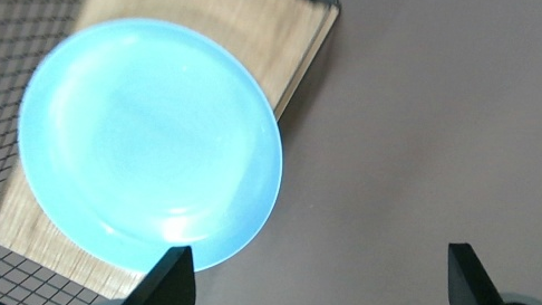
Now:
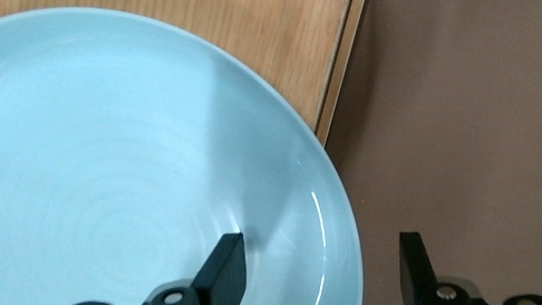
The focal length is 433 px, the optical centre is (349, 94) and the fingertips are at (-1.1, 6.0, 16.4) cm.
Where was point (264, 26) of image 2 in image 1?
[262, 52]
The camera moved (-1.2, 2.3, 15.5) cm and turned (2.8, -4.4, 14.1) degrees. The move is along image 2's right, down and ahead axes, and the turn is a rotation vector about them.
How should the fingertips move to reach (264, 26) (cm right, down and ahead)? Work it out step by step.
Match in image 1: (262, 52)
Lens distortion: small
Corrected for the turn = (262, 52) rotated by (-2.8, 4.4, -14.1) degrees = (291, 92)
Shift in y = 92 - 26 = 66 px
Pixels from centre = 92 - 94 = -2 px
Depth = (focal length · move down - pixels from centre · move ahead) / shift = (433 · 2.3 - (-2) · 15.5) / 66 = (995.9 - (-31)) / 66 = 1026.9 / 66 = 15.6 cm
Right of the camera = (x - centre x) · depth / focal length = (264 - 349) · 15.6 / 433 = -3.1 cm
Down from the camera = (y - centre y) · depth / focal length = (26 - 94) · 15.6 / 433 = -2.4 cm
From the fingertips = (right, down, depth) - fingertips = (-3.1, -2.4, 15.6) - (-1.1, 6.0, 16.4) = (-2.0, -8.4, -0.8) cm
Between the fingers? no
